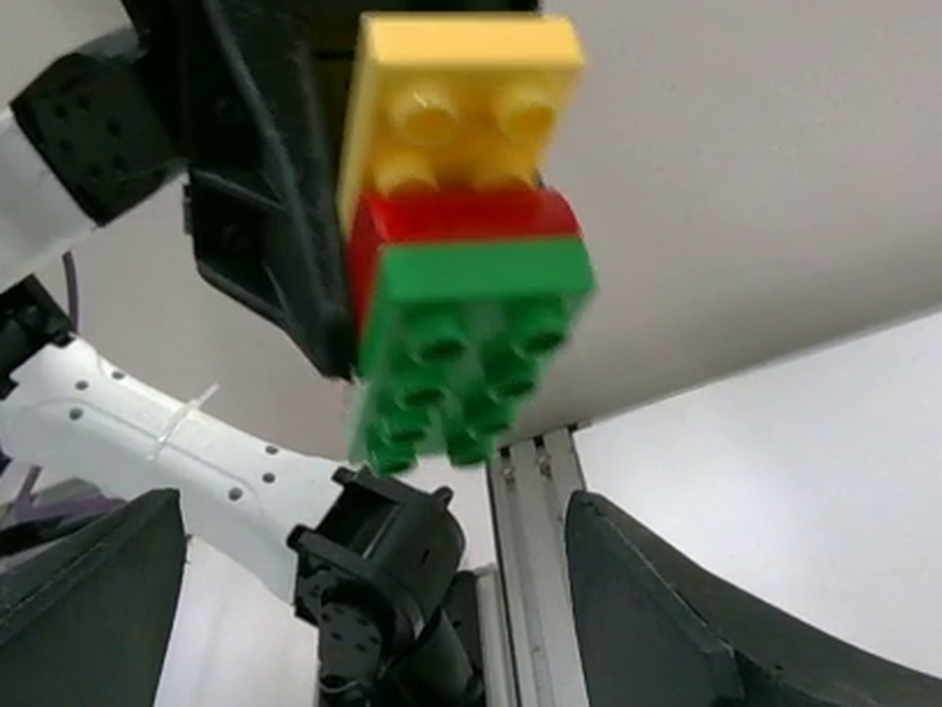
Q1. Would a 40 millimetres advance of the TCP along its approach vector fall short of the red brick at (460, 220)? Write 1 for yes and 0 for no.
A1. 0

Q2. What's the sideways correction so the jaws line up with the red brick at (460, 220)? Give it in mm.
A2. 14 millimetres to the right.

Q3. how much to nudge the hand left or right for the green brick at (474, 347)
Give it in mm.
A3. 17 millimetres to the right.

